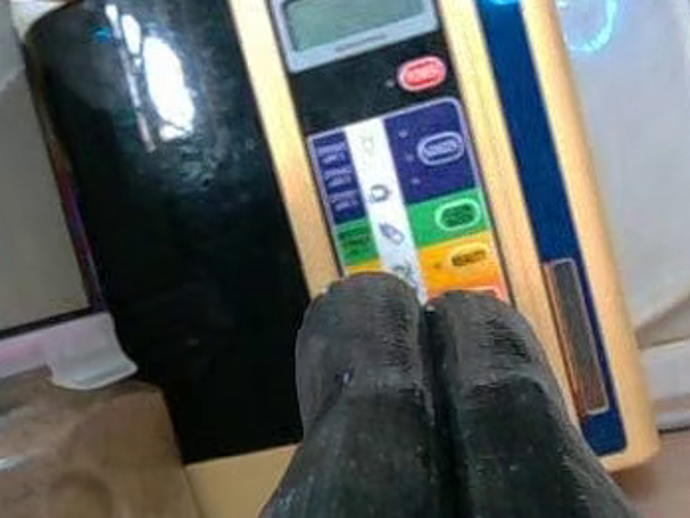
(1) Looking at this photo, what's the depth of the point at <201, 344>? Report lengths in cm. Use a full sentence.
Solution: In camera coordinates, the point at <201, 344> has a depth of 37.3 cm.
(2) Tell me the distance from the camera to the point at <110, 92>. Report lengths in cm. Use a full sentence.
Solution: The camera depth at the point at <110, 92> is 38.0 cm.
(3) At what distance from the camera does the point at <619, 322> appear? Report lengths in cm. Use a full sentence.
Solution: In camera coordinates, the point at <619, 322> has a depth of 34.9 cm.
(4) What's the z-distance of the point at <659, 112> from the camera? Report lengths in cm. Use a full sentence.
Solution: Along the camera's viewing axis, the point at <659, 112> is 49.3 cm out.
